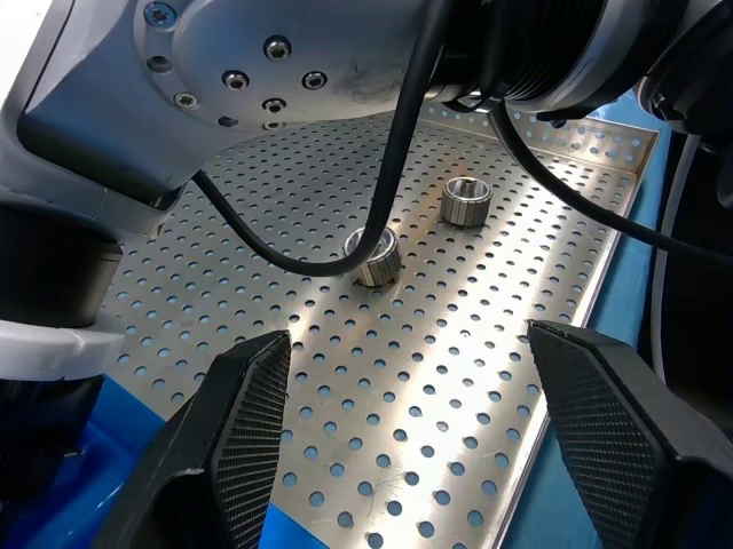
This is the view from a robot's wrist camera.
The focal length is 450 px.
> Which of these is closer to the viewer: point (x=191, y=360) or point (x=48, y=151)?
point (x=48, y=151)
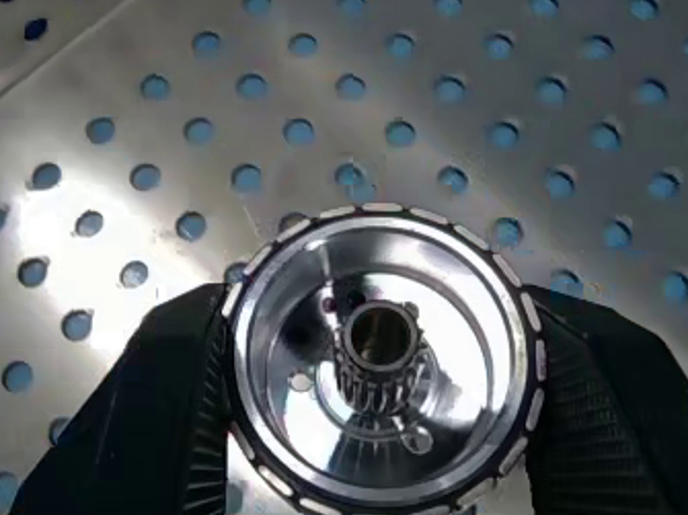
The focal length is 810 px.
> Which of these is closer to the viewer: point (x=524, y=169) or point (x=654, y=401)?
point (x=654, y=401)
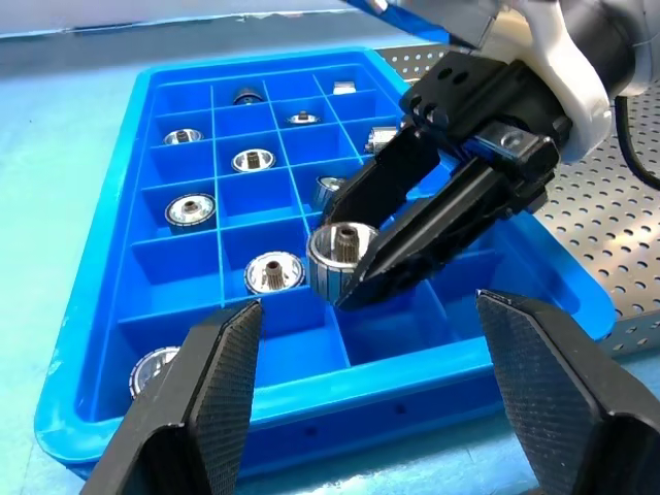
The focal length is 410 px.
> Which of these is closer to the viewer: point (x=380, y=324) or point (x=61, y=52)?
point (x=380, y=324)
